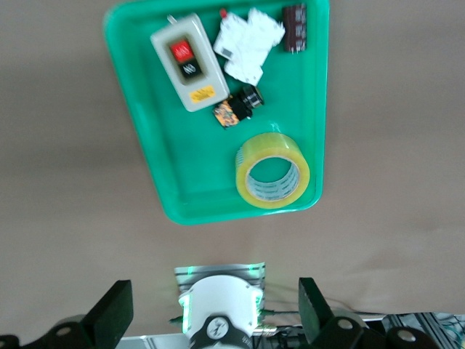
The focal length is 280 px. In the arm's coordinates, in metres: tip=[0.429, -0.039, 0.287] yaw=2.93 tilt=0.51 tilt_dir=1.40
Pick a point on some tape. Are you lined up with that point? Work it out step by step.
Tape: at (280, 193)
Spot straight below the gripper: (220, 114)
Offset right in the picture: about 0.088 m
Offset up in the picture: about -0.132 m
Picture right, in the arm's axes = (cos(yaw), sin(yaw)) = (cos(2.93), sin(2.93)) = (-0.978, 0.210)
Picture up, in the arm's axes = (-sin(yaw), cos(yaw)) = (-0.210, -0.978)
Move = offset right * picture right + offset up * picture up = 0.088 * (-0.978, 0.210) + (-0.132) * (-0.210, -0.978) = (-0.058, 0.148) m
Goal = tip + move = (0.429, -0.039) + (-0.058, 0.148) = (0.371, 0.109) m
Distance to move = sqrt((-0.058)^2 + 0.148^2) = 0.159 m
Lined up (within 0.02 m)? 0.159 >= 0.02, so no
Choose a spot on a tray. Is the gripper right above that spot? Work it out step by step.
Tray: at (189, 153)
Spot straight below the gripper: (220, 114)
Offset right in the picture: about -0.053 m
Offset up in the picture: about -0.072 m
Picture right, in the arm's axes = (cos(yaw), sin(yaw)) = (cos(2.93), sin(2.93)) = (-0.978, 0.210)
Picture up, in the arm's axes = (-sin(yaw), cos(yaw)) = (-0.210, -0.978)
Move = offset right * picture right + offset up * picture up = -0.053 * (-0.978, 0.210) + (-0.072) * (-0.210, -0.978) = (0.067, 0.059) m
Goal = tip + move = (0.429, -0.039) + (0.067, 0.059) = (0.496, 0.020) m
Distance to move = sqrt(0.067^2 + 0.059^2) = 0.089 m
Lined up (within 0.02 m)? 0.089 >= 0.02, so no
